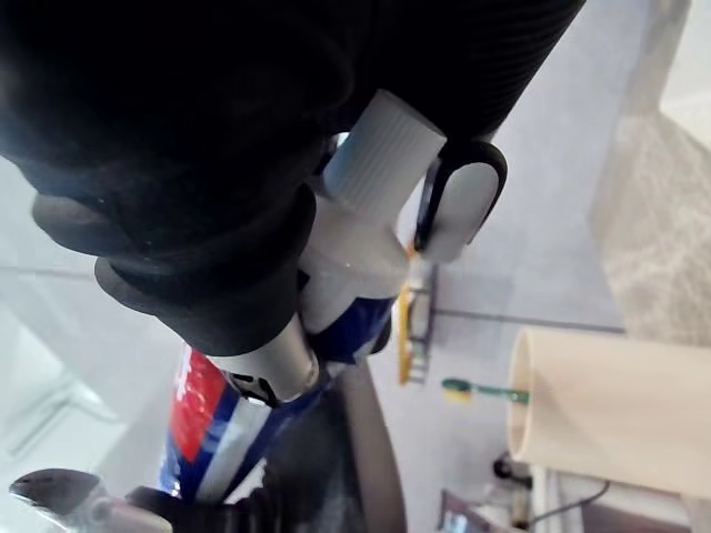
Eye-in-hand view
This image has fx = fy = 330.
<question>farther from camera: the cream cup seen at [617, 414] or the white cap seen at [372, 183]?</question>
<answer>the cream cup</answer>
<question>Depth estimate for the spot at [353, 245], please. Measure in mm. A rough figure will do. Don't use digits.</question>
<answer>eighty-nine millimetres</answer>
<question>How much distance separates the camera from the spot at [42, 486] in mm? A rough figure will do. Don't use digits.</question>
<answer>one hundred thirty-one millimetres</answer>
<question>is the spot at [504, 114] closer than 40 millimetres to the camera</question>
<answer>no</answer>
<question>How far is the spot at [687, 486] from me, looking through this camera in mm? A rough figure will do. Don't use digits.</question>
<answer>one hundred seventy-two millimetres</answer>
